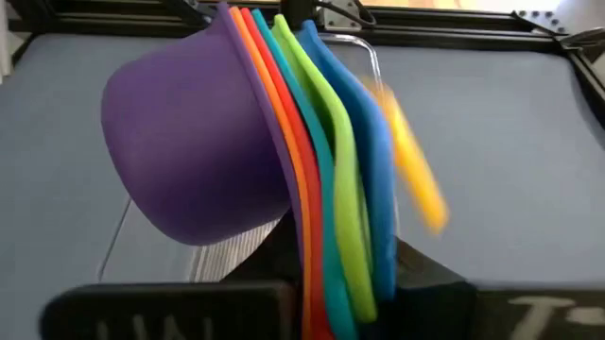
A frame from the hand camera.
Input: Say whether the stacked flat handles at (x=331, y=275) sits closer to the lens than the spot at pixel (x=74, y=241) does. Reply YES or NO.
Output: YES
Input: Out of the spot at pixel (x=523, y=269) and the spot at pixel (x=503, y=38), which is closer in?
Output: The spot at pixel (x=523, y=269)
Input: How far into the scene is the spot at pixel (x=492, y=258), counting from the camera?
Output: About 0.253 m
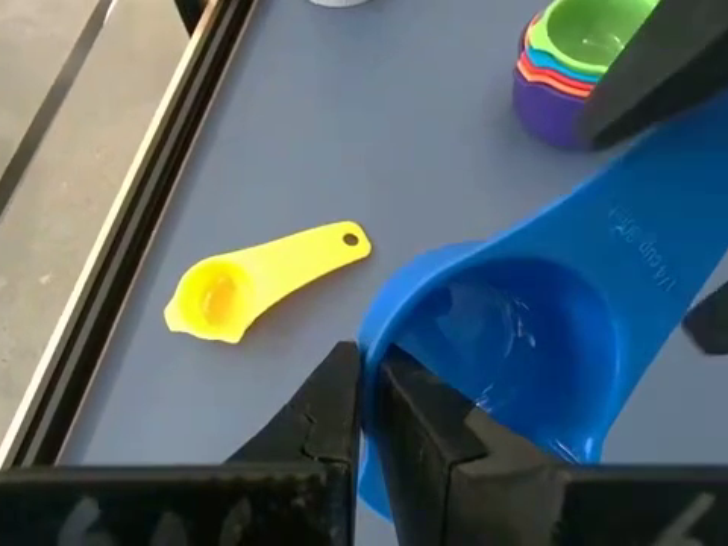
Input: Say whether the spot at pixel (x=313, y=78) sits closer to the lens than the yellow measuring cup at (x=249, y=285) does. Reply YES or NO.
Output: NO
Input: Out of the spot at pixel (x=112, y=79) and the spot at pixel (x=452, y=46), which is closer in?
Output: The spot at pixel (x=452, y=46)
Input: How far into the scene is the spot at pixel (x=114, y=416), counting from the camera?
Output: About 0.297 m
